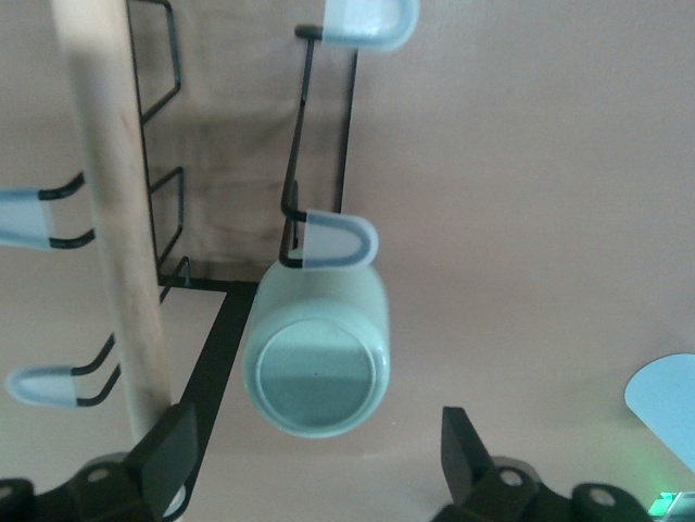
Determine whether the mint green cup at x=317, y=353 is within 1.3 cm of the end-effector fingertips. no
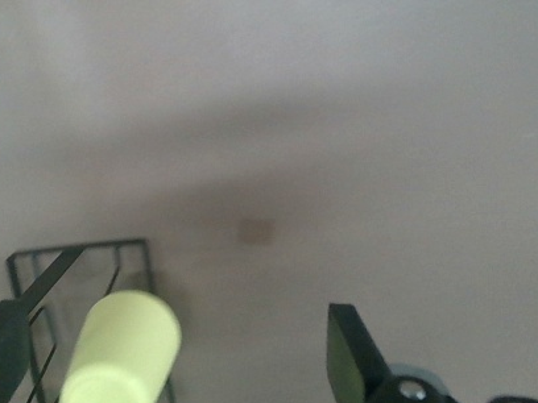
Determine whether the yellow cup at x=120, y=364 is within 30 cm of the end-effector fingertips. yes
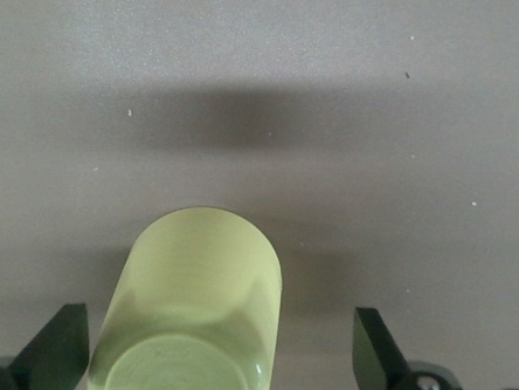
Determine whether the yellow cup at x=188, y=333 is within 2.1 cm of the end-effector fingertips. no
